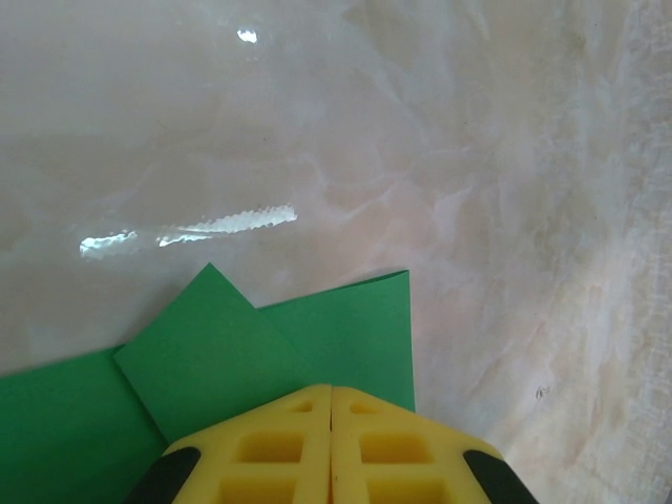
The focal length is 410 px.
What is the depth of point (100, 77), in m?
0.064
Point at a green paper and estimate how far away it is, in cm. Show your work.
Pixel: (211, 359)
Edge pixels: (156, 423), (265, 318)
Size in the image = √((265 − 156)² + (423 − 318)²) = 151 px
Real size ≈ 2.7 cm
Depth = focal length × real size ÷ size in the image = 410 × 2.7 ÷ 151 = 7.3 cm
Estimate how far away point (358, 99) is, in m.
0.099
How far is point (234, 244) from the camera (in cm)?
8.1
